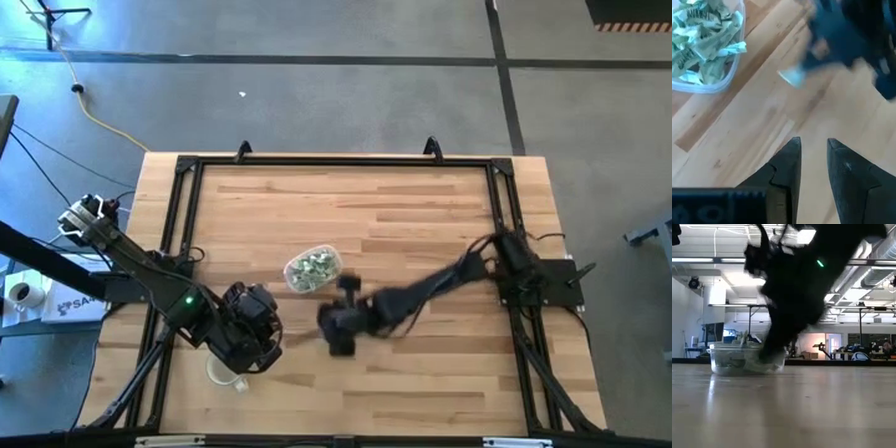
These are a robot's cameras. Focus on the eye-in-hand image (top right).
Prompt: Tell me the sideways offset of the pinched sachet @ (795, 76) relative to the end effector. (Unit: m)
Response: 0.014 meters to the left, approximately.

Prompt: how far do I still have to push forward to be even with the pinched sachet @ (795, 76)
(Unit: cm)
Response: 19.9 centimeters or so.

